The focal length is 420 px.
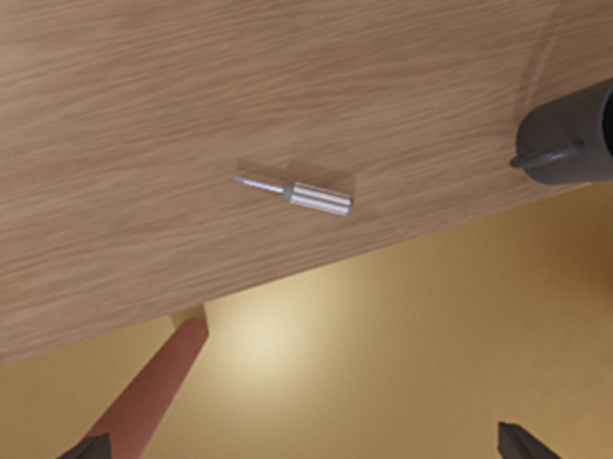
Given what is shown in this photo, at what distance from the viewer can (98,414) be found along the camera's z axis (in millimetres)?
1250

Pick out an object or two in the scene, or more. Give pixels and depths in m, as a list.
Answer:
- screwdriver (306, 195): 0.390 m

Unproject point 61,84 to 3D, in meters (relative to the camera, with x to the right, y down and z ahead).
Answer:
(-0.216, -0.129, 0.392)

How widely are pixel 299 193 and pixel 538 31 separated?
294 mm

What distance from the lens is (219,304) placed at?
124.9cm

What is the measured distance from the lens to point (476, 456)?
132.0 cm

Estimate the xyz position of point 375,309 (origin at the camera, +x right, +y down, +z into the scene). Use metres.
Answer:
(0.215, 0.248, 1.273)

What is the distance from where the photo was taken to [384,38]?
0.403 m

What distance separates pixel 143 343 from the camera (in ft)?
4.083

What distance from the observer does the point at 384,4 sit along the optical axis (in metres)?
0.401

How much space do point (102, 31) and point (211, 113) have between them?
116mm

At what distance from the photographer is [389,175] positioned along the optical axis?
411 millimetres

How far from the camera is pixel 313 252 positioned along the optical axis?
0.412 meters
